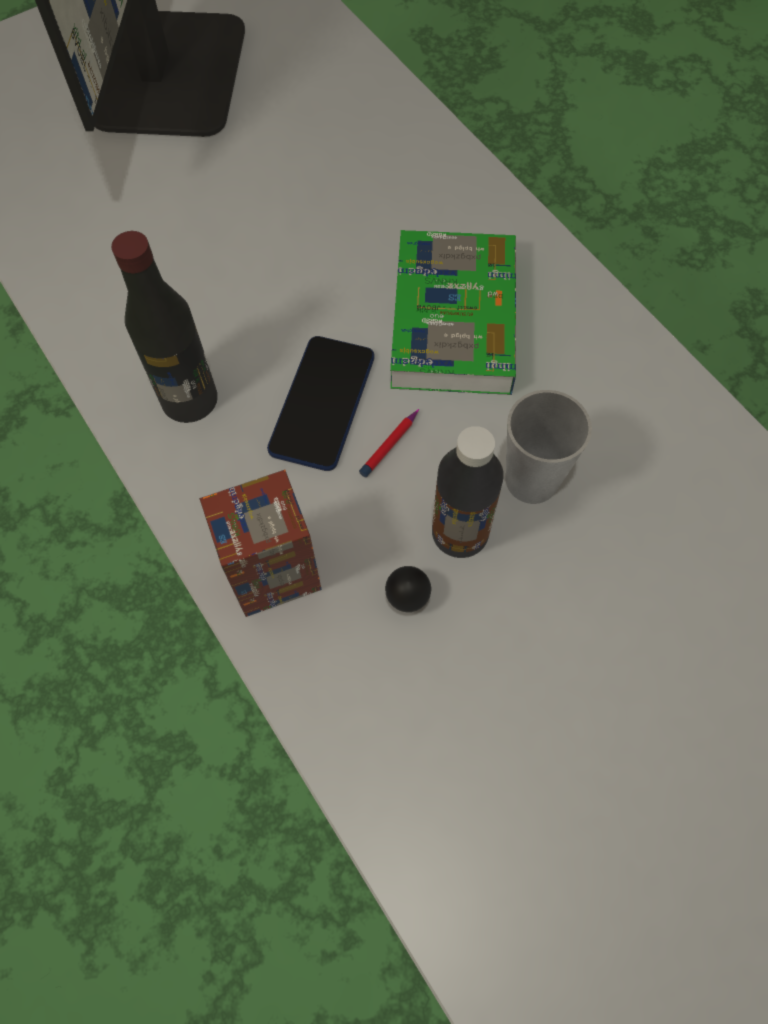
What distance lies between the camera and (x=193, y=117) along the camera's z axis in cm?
108.2

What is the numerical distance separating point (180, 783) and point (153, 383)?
77.7 centimetres

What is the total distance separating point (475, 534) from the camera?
0.793m

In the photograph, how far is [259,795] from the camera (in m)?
1.378

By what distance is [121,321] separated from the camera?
0.964 m

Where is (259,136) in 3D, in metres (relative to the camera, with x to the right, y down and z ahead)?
(-0.154, -0.465, 1.081)

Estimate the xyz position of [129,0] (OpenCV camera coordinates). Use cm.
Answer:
(-27.8, -55.9, 95.5)

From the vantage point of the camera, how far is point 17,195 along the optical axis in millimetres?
1043

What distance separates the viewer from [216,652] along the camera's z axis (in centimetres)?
147.7

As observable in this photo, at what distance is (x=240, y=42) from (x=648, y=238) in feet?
3.386

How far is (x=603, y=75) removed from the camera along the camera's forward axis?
6.767 feet

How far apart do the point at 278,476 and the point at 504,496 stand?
0.249 meters

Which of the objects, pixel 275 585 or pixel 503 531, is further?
pixel 503 531

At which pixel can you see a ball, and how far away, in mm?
(408, 589), 784 mm

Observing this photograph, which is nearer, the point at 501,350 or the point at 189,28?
the point at 501,350

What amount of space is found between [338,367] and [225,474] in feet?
0.546

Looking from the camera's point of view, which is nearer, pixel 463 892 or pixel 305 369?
pixel 463 892

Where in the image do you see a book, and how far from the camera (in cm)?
[455, 313], 92.3 cm

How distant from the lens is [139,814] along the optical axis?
53.83 inches
